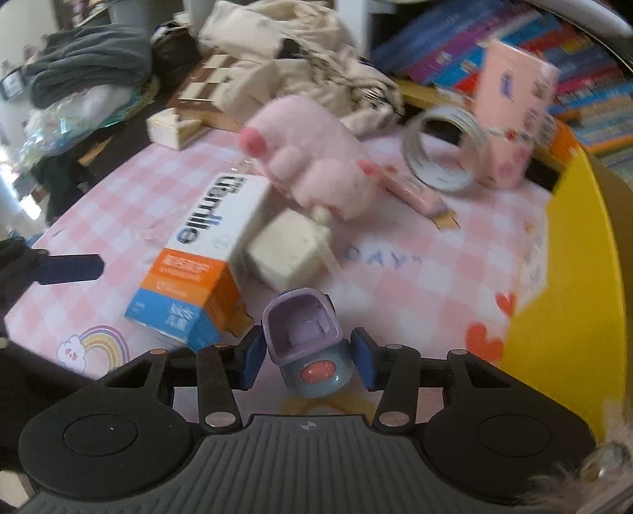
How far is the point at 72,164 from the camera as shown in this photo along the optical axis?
34.2cm

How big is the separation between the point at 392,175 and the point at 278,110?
127 mm

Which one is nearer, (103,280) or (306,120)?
(306,120)

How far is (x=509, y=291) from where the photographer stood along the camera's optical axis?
7.95 inches

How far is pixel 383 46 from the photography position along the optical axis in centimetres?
36.1

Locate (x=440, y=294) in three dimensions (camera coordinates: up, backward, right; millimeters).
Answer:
(-23, -205, 101)

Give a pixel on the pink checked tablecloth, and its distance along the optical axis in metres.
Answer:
(396, 277), 0.216 metres

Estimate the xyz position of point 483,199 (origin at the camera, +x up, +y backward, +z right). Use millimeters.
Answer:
(68, -269, 190)

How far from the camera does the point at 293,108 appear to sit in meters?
0.189

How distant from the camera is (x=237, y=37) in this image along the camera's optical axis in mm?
271

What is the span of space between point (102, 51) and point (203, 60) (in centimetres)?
16.6

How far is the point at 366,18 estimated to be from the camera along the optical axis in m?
0.280

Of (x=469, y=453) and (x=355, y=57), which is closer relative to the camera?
(x=469, y=453)

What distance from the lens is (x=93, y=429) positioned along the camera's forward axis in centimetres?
4.1

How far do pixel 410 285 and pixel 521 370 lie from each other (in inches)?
4.13

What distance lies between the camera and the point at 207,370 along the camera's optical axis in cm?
7.8

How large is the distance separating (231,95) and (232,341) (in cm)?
25.4

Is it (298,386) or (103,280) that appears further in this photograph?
(103,280)
